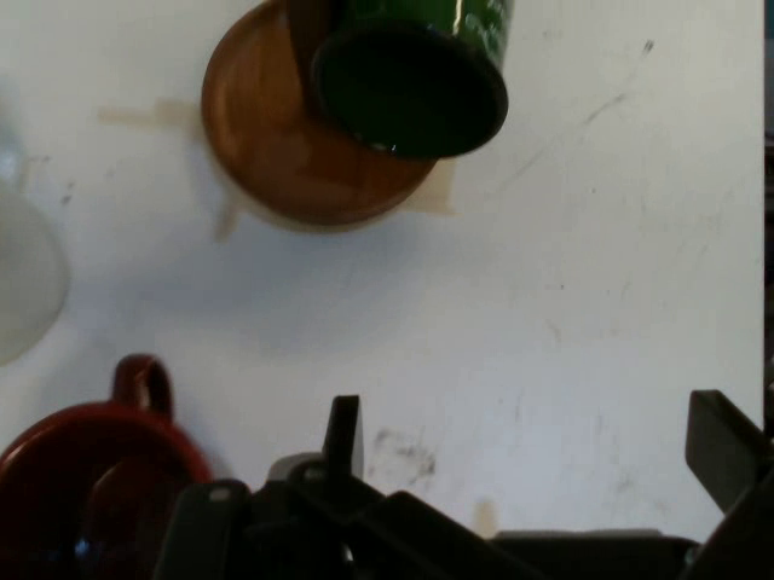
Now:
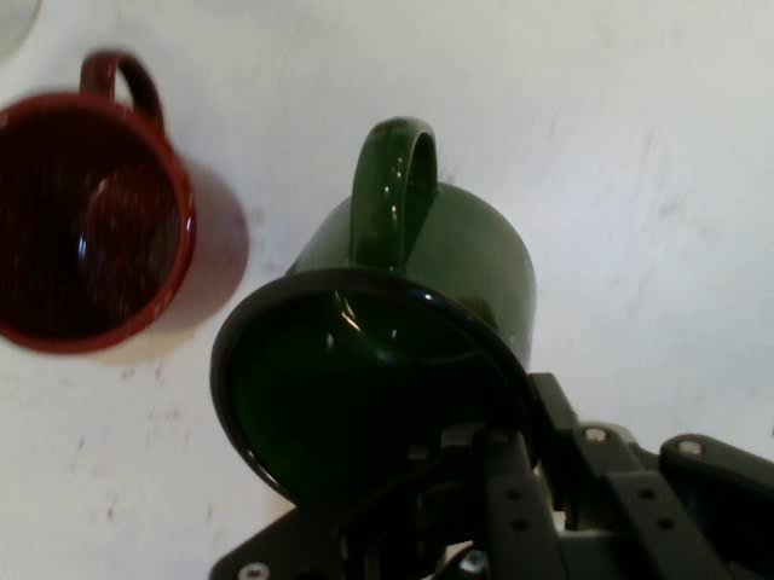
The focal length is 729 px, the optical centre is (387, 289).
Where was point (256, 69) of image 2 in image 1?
[257, 362]
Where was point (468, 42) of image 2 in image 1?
[443, 338]
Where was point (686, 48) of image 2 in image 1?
[624, 344]
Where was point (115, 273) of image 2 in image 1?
[111, 562]
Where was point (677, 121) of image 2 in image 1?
[626, 405]
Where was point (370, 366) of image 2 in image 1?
out of view
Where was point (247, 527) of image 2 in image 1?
out of view
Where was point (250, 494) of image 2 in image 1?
out of view
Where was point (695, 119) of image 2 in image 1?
[641, 403]
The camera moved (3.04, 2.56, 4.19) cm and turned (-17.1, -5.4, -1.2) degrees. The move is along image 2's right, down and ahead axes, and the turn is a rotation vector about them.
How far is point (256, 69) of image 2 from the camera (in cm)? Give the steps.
Same point in image 1: (257, 362)
Lens distortion: small
Without the rotation = (257, 362) rotated by (17.1, 5.4, 1.2) degrees = (327, 141)
Disparity in y = 141 - 69 = 72 px
Pixels from centre = 141 - 289 = -148 px
Depth = (focal length * move down - pixels from centre * move ahead) / disparity = (729 * 2.56 - (-148) * 4.19) / 72 = (1866.24 - (-620.12)) / 72 = 2486.36 / 72 = 34.5 cm
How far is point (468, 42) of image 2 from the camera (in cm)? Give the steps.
Same point in image 1: (443, 338)
Lens distortion: small
Without the rotation = (443, 338) rotated by (17.1, 5.4, 1.2) degrees = (517, 118)
Disparity in y = 118 - 42 = 76 px
Pixels from centre = 118 - 289 = -171 px
Depth = (focal length * move down - pixels from centre * move ahead) / disparity = (729 * 2.56 - (-171) * 4.19) / 76 = (1866.24 - (-716.49)) / 76 = 2582.73 / 76 = 34.0 cm
